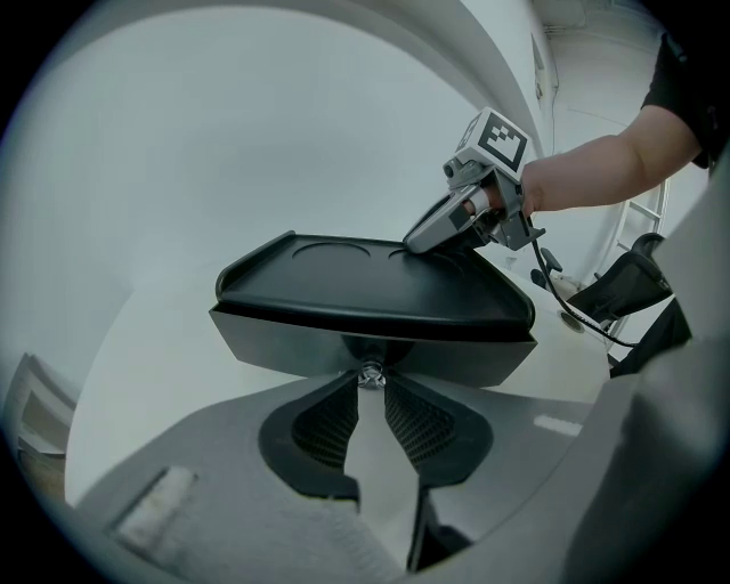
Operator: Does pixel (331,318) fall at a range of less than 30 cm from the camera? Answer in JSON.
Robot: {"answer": true}
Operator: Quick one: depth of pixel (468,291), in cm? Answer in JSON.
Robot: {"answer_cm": 14.0}
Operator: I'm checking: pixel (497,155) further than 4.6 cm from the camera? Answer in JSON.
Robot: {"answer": true}
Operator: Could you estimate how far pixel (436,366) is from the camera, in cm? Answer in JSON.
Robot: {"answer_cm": 12.0}
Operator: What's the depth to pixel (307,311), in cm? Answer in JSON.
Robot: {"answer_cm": 11.7}
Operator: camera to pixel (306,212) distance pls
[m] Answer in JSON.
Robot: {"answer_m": 0.353}
